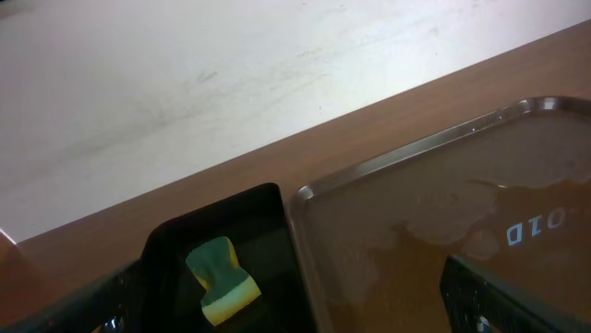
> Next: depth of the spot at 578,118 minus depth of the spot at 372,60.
-0.22 m
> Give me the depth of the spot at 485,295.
0.07 m
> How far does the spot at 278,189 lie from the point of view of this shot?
0.40 m
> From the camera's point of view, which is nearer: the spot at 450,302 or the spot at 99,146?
the spot at 450,302
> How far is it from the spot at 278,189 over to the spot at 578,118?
0.39 m
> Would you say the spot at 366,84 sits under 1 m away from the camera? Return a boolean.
true
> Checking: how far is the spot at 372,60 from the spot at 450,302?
0.57 m
